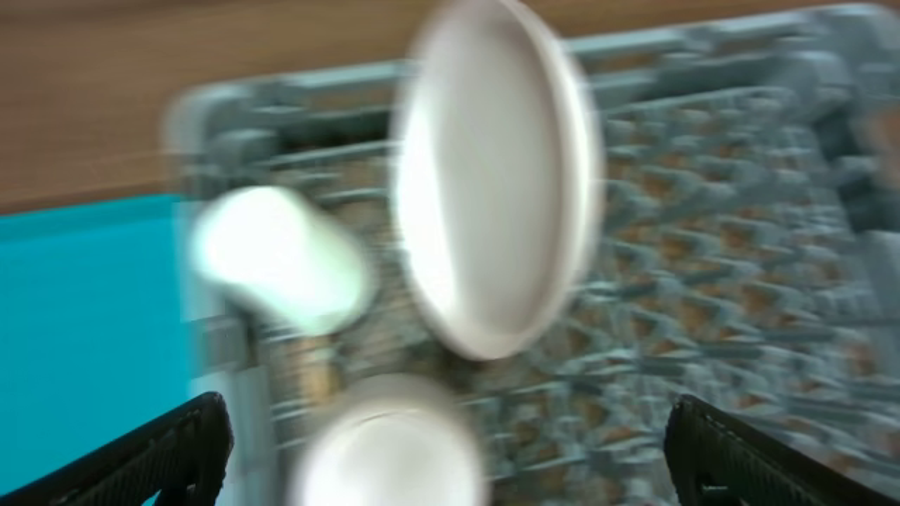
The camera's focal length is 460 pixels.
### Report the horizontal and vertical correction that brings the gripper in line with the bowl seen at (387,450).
Pointing the fingers straight at the bowl seen at (387,450) calls for a shift of 3.1 centimetres left and 12.1 centimetres down.

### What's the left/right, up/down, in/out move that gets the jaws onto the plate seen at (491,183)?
From the current fingertip position, the plate seen at (491,183) is reached by moving 2.3 centimetres right, 0.5 centimetres up and 15.9 centimetres forward.

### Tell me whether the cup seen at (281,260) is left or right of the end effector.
To grasp the cup seen at (281,260), the jaws have to slide left.

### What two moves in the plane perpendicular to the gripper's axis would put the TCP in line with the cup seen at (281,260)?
In the gripper's own frame, pointing the fingers straight at the cup seen at (281,260) calls for a shift of 8.7 centimetres left and 3.2 centimetres down.

